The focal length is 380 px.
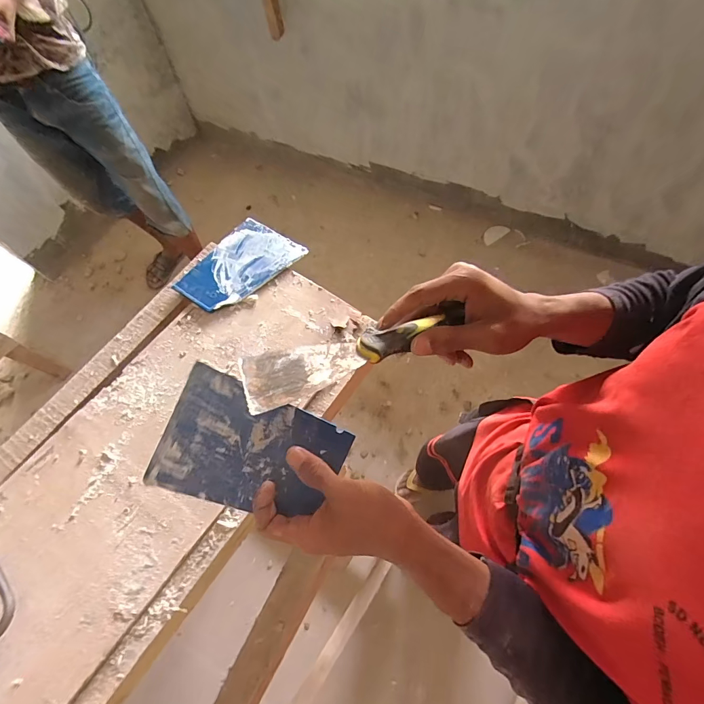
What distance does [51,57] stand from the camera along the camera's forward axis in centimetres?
98.8

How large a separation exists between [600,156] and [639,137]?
0.358 feet

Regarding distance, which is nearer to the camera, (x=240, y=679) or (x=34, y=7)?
(x=240, y=679)

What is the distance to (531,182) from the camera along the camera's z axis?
4.834ft

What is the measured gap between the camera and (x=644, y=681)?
21.0 centimetres

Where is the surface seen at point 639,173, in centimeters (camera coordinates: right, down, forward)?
(101.0, -62.6, 133.0)

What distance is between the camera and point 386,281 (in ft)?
5.538

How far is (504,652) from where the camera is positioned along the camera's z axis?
0.926 ft

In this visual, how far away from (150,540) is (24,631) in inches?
4.61

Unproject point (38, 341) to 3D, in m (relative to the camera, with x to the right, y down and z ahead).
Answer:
(-1.331, -0.045, 1.608)

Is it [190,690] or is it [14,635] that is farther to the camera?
[190,690]

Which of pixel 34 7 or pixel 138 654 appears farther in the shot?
pixel 34 7

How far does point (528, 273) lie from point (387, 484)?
1180 mm

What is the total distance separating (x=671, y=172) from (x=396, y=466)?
1391mm

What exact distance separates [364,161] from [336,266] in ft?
1.869

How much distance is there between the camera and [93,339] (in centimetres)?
164.6

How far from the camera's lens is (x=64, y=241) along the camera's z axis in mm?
1793

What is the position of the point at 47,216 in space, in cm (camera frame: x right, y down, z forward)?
(-136.7, -60.7, 169.6)

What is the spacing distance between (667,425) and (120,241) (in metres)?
2.233

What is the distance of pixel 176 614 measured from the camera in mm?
345

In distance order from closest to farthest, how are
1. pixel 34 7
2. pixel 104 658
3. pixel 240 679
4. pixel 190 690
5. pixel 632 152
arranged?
pixel 104 658 → pixel 240 679 → pixel 34 7 → pixel 190 690 → pixel 632 152

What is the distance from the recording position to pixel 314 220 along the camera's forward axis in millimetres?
1957

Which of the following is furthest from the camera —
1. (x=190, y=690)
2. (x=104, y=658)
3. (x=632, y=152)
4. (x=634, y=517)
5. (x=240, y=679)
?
(x=632, y=152)
